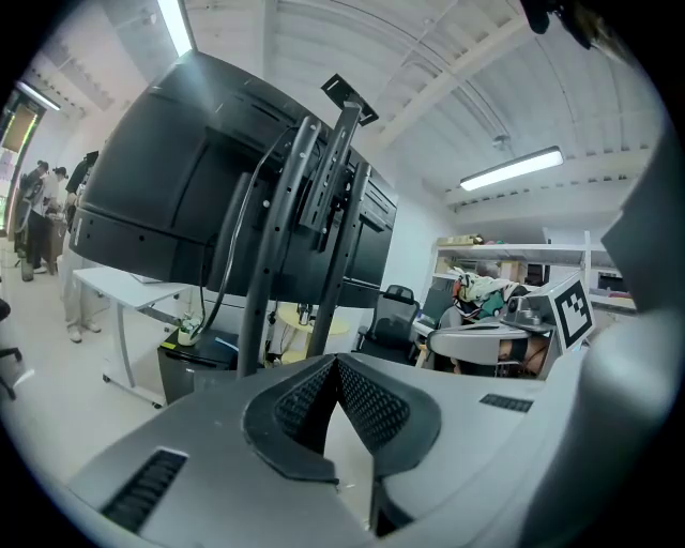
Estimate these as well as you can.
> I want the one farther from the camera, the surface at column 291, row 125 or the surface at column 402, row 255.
The surface at column 402, row 255
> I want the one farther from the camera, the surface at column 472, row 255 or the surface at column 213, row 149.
The surface at column 472, row 255
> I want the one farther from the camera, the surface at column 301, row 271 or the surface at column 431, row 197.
The surface at column 431, row 197
